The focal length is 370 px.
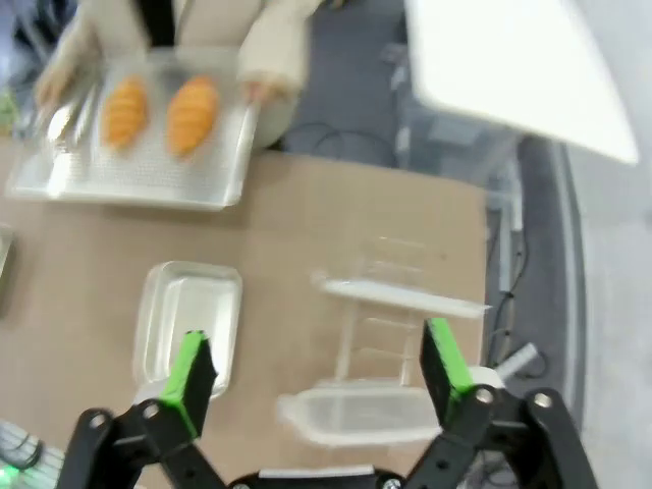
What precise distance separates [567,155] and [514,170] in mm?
448

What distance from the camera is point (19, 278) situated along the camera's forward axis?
52.7cm

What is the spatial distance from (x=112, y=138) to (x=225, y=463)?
1.567 ft

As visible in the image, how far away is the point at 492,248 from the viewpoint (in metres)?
1.516

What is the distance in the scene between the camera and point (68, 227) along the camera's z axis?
0.560m

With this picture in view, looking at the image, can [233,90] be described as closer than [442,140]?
Yes

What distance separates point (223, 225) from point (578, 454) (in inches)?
22.11

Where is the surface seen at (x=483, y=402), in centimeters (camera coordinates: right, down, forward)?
(4.2, 4.0, 8.7)

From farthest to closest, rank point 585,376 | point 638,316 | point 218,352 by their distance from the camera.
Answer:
point 585,376
point 638,316
point 218,352

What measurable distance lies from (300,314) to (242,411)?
16.6cm

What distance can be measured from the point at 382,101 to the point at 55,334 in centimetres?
167.4

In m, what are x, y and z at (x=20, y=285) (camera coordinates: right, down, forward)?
(-0.568, 0.064, 0.523)

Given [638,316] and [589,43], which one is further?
[638,316]

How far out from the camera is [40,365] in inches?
19.18

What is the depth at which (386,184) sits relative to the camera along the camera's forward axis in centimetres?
60.4

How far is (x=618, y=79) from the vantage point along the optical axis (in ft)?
3.698

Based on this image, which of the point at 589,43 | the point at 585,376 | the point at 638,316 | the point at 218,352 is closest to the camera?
the point at 218,352

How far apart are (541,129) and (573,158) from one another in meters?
1.265

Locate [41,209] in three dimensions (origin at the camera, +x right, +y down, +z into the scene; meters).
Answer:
(-0.551, -0.082, 0.568)

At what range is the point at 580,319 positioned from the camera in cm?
141.6

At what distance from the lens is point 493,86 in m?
0.699

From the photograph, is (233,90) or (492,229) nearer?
(233,90)

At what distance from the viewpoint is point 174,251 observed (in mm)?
557
